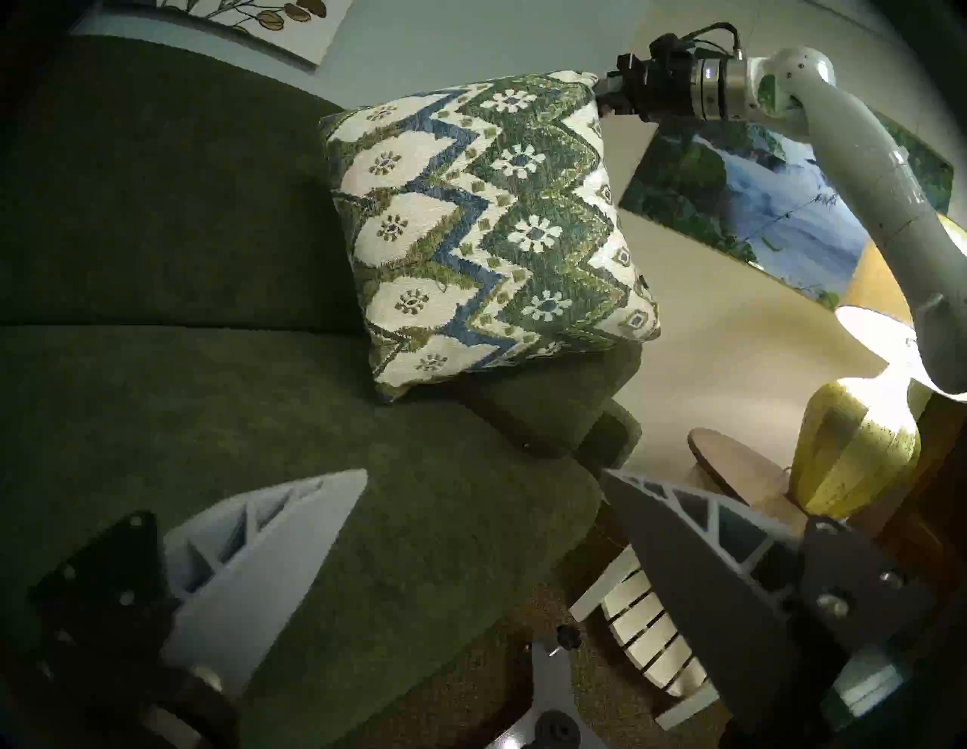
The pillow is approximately 35 centimetres in width.
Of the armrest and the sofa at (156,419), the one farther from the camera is the armrest.
